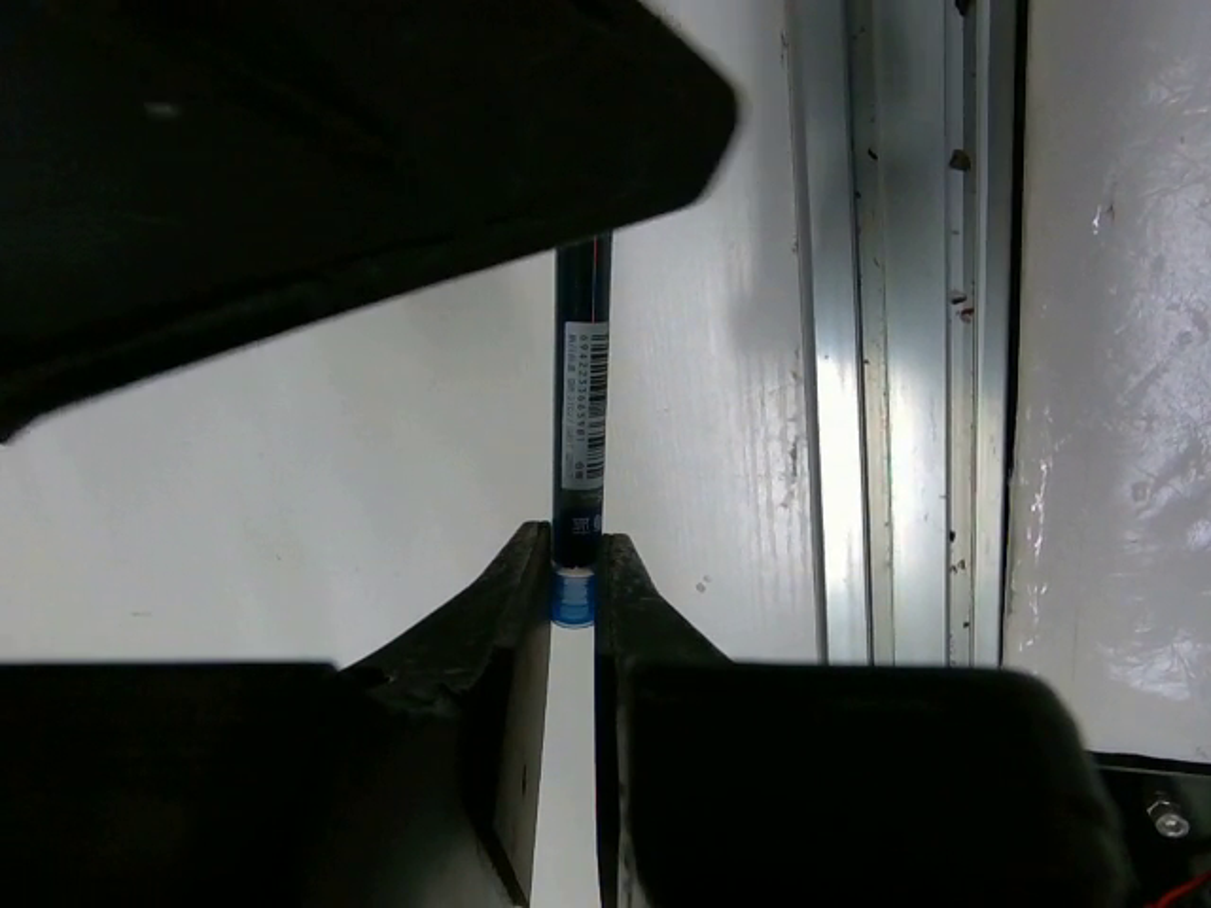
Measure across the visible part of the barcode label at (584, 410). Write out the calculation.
Actual size ~ 2.9 cm
Edges: (583, 489), (586, 324)
Apparent size = sqrt((586 - 583)**2 + (489 - 324)**2) = 165 px
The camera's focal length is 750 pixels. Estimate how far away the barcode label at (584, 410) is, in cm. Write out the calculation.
Distance from the camera = focal length * actual size / apparent size = 750 * 2.9 / 165 = 13.2 cm
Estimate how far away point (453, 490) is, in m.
0.32
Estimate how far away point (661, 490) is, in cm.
29.3
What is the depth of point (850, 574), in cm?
28.1
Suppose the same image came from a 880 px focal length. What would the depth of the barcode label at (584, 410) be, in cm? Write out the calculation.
Distance from the camera = focal length * actual size / apparent size = 880 * 2.9 / 165 = 15.5 cm
